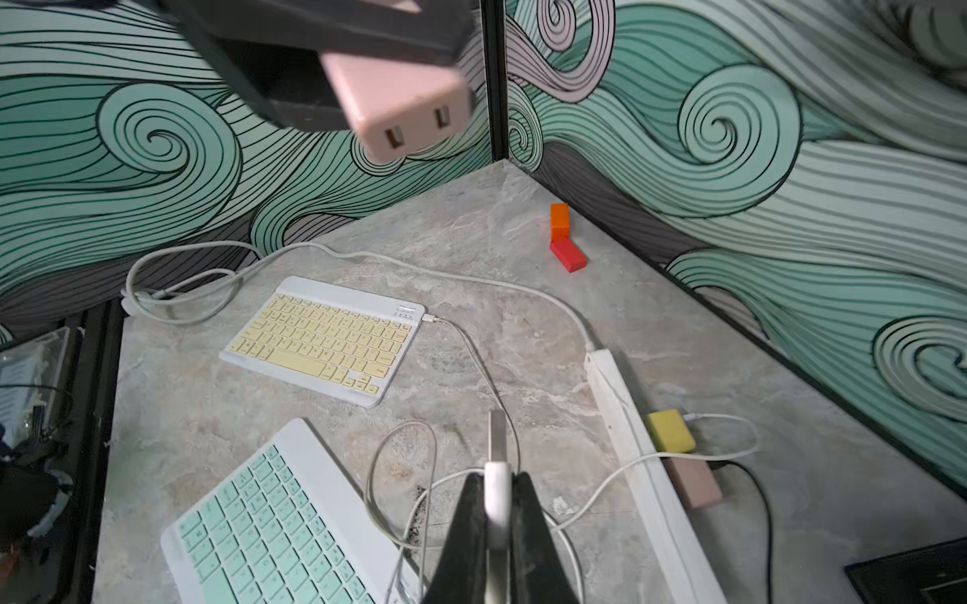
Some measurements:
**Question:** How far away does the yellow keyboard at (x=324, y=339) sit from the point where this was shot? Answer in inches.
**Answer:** approximately 18.7 in

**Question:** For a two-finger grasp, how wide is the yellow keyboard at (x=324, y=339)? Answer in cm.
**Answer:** approximately 15.8 cm

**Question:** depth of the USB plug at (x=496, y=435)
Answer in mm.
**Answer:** approximately 104 mm

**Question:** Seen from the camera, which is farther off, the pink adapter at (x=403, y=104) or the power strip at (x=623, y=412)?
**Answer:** the power strip

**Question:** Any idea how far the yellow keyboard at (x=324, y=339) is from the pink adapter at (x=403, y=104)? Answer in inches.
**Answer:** approximately 17.0 in

